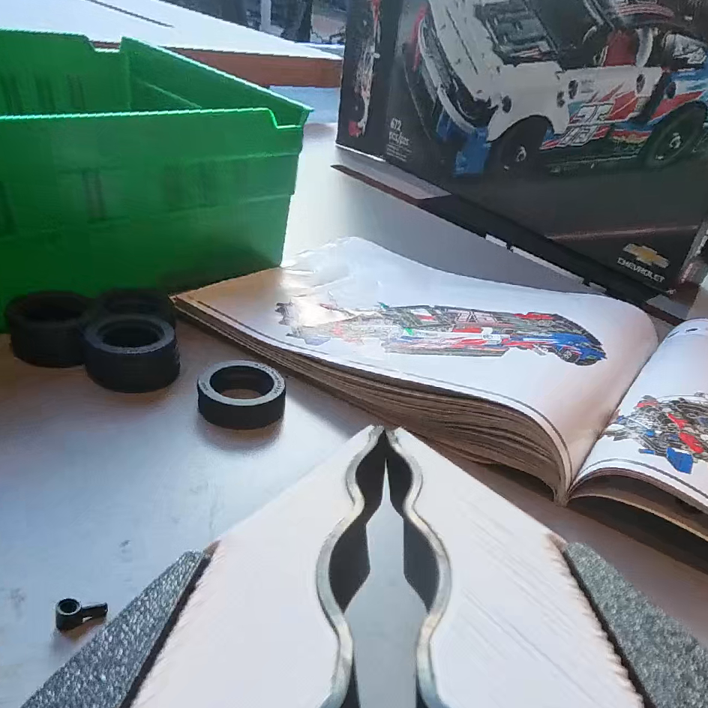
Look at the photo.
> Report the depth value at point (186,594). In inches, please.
I'd estimate 3.3 in.
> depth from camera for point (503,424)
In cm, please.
Close to 27.6 cm.
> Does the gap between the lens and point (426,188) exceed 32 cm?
yes
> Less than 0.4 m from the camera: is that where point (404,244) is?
no
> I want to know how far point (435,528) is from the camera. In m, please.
Estimated at 0.097 m.
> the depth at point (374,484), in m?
Roughly 0.125 m from the viewpoint.
